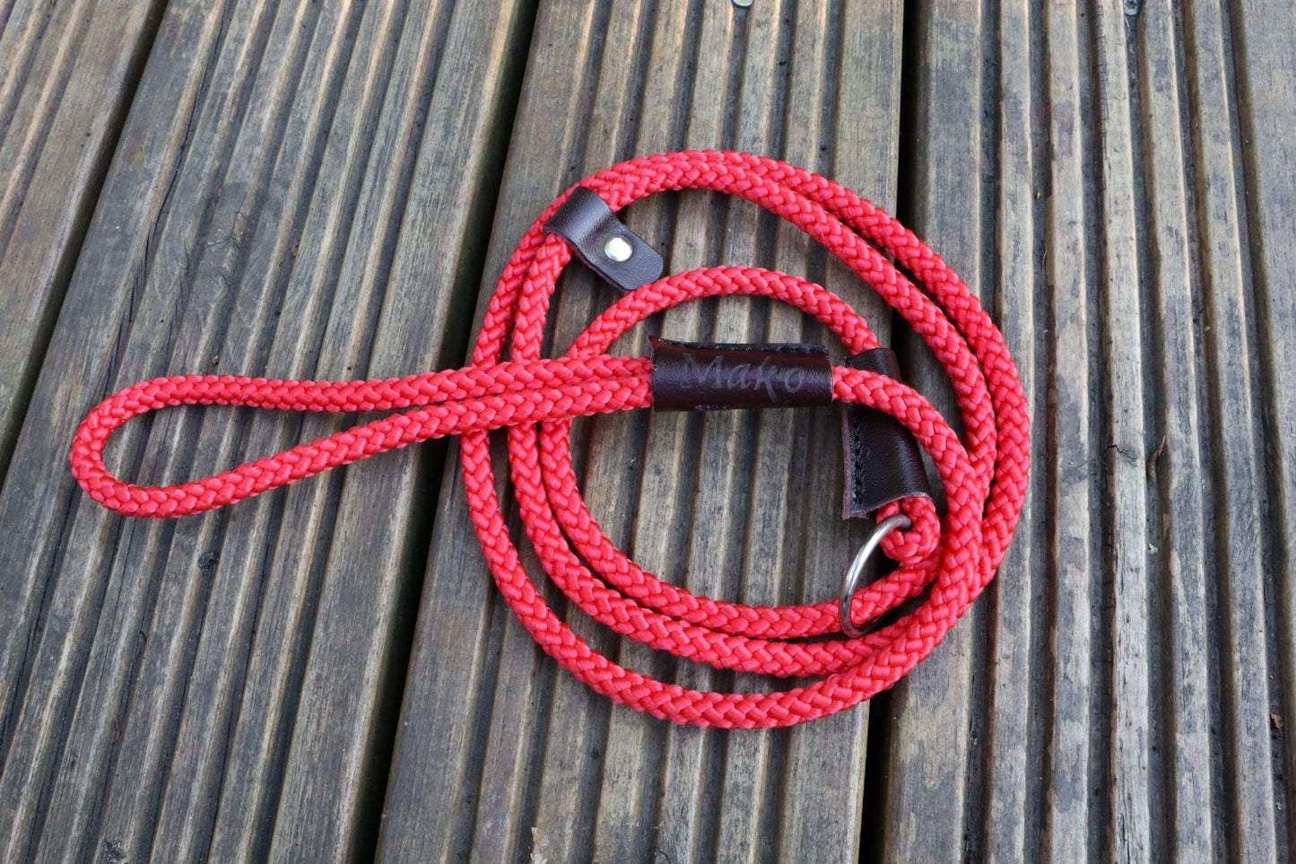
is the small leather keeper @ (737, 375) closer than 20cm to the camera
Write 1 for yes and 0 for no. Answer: 0
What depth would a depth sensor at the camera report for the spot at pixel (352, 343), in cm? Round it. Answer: 35cm.
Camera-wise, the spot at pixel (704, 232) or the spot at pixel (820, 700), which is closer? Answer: The spot at pixel (820, 700).
